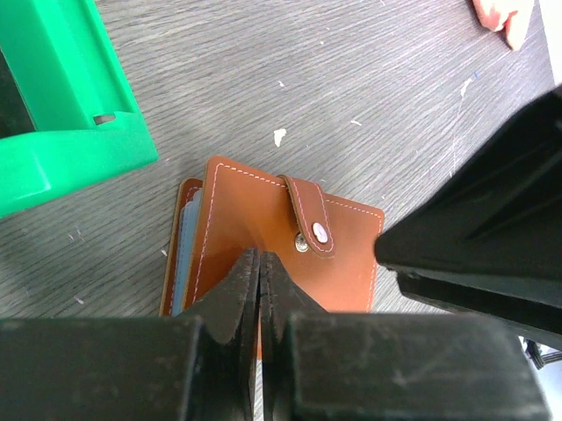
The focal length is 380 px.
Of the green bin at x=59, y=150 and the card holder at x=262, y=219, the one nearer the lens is the green bin.
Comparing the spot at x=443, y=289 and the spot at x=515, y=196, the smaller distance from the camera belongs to the spot at x=515, y=196.
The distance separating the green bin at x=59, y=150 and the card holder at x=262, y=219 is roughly 9.8 cm.
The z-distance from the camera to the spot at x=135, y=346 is 3.2 cm.
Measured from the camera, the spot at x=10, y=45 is 9.7 cm away.
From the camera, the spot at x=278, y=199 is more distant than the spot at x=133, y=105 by 4.9 cm.
